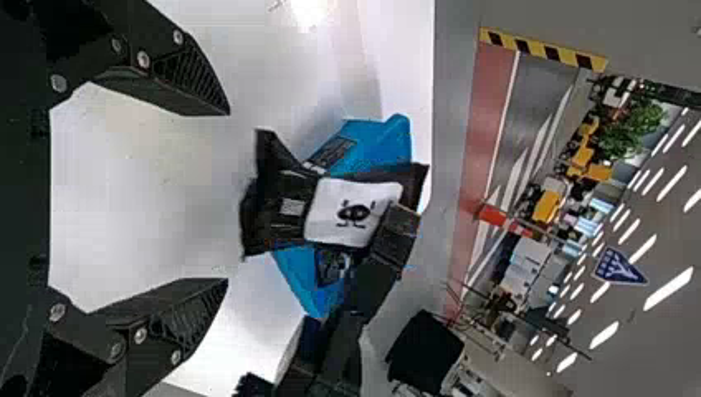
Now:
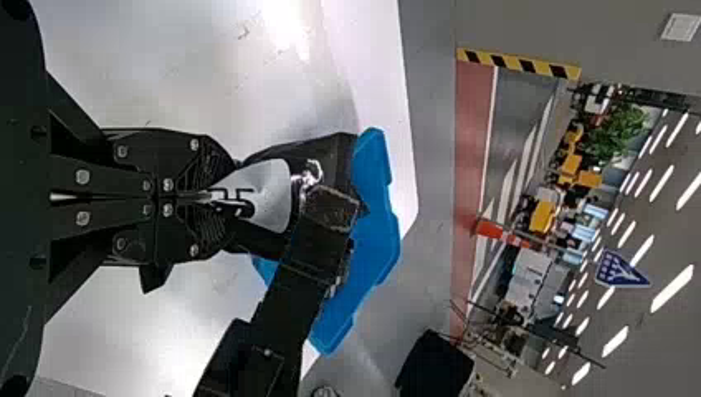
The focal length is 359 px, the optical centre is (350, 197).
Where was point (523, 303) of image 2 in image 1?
[517, 291]
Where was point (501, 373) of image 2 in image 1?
[490, 356]
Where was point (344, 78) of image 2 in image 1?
[372, 59]
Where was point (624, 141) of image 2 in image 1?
[638, 137]
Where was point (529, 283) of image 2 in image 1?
[526, 272]
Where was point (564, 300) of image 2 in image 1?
[558, 291]
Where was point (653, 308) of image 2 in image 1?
[647, 306]
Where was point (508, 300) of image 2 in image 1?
[503, 286]
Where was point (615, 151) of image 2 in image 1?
[629, 147]
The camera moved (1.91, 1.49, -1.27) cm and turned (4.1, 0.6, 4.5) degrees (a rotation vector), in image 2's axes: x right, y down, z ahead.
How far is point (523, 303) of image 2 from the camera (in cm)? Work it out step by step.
Match in image 1: (517, 291)
Lens distortion: small
Corrected for the turn = (517, 291) rotated by (-4.1, -0.6, -4.5) degrees = (524, 305)
Parallax in y = 305 − 303 = 2 px, too small to triangulate
Depth by eye ≈ 670.4 cm
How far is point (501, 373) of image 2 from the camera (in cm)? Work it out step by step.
Match in image 1: (490, 356)
Lens distortion: small
Corrected for the turn = (490, 356) rotated by (-4.1, -0.6, -4.5) degrees = (504, 375)
Parallax in x = 504 − 501 = 3 px, too small to triangulate
Depth by eye ≈ 545.7 cm
